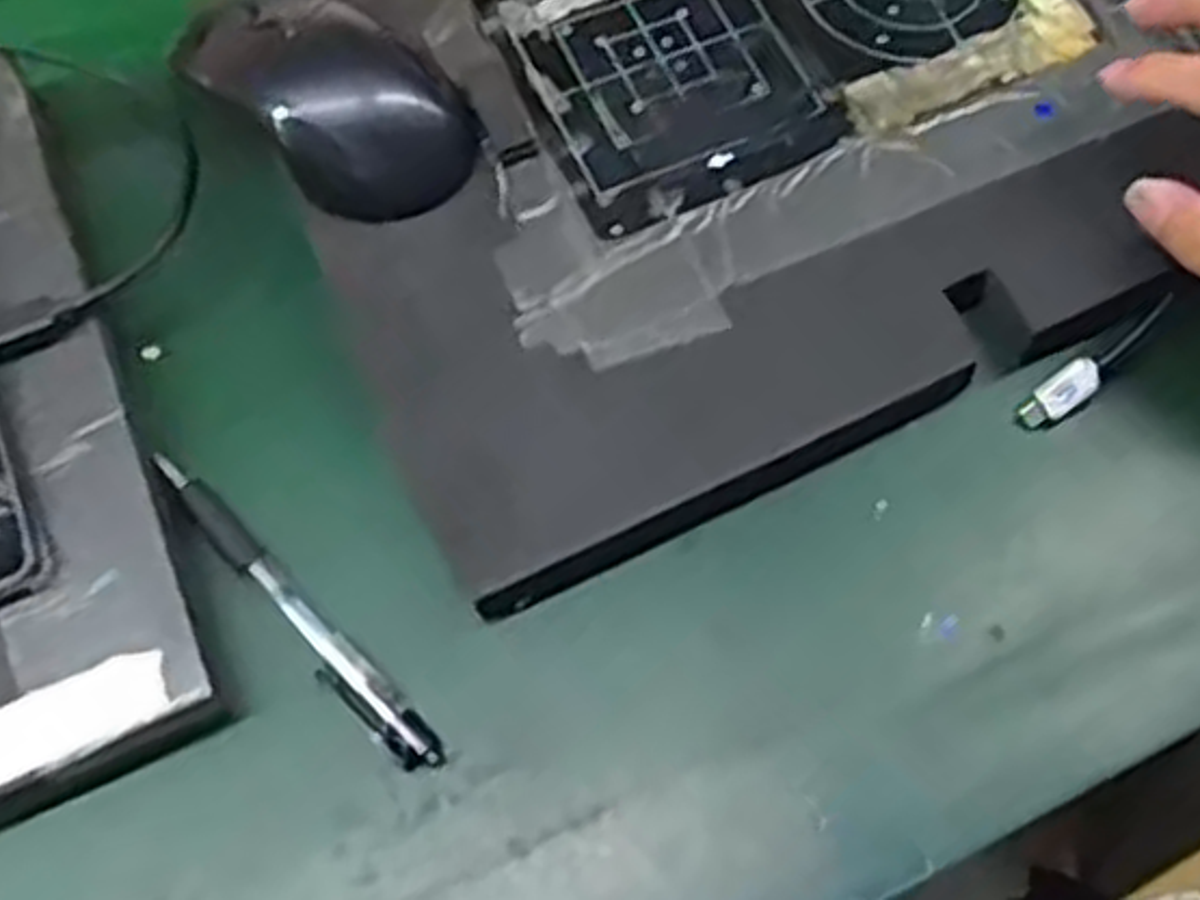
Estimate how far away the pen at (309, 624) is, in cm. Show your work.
Opposite edges: (152, 456), (438, 766)
Actual size parallel to the image plane ≈ 13.2 cm
Size in pixels = √((438 − 152)² + (766 − 456)²) = 422 px
Focal length ≈ 1400 px
Depth = focal length × actual size ÷ size in pixels = 1400 × 13.2 ÷ 422 = 43.8 cm
